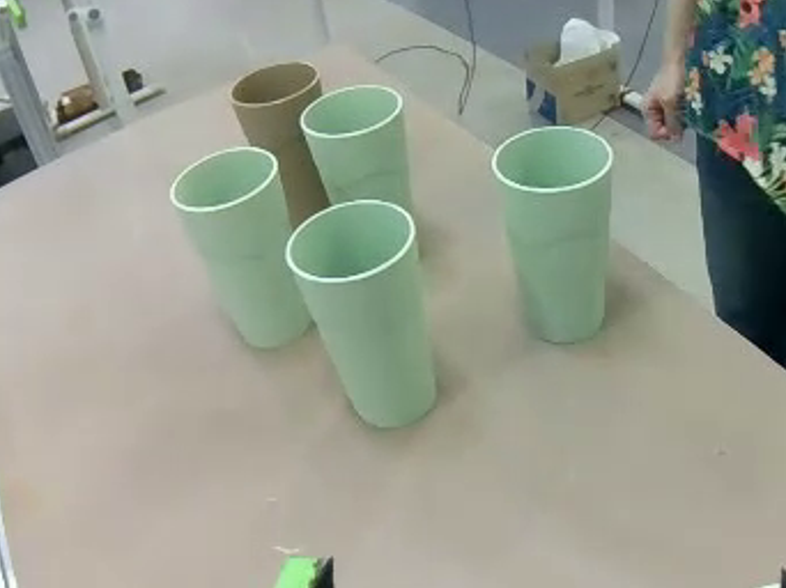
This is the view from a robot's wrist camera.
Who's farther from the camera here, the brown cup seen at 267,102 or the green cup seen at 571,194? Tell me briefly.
The brown cup, it's more distant.
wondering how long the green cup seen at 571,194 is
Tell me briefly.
I'd put the green cup seen at 571,194 at 17.2 centimeters.
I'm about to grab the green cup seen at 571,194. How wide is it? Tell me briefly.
That'd be about 7.4 centimeters.
